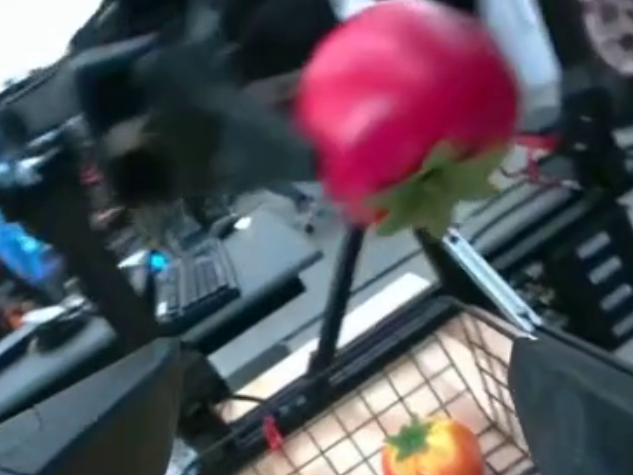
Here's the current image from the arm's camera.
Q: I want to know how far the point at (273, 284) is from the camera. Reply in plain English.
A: Approximately 0.998 metres.
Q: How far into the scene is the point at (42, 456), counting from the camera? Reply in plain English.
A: Maybe 0.060 metres.
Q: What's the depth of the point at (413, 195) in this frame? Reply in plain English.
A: 0.176 metres from the camera.
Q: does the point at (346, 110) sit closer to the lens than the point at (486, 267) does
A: Yes.
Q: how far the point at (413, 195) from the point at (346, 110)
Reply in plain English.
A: My estimate is 0.035 metres.
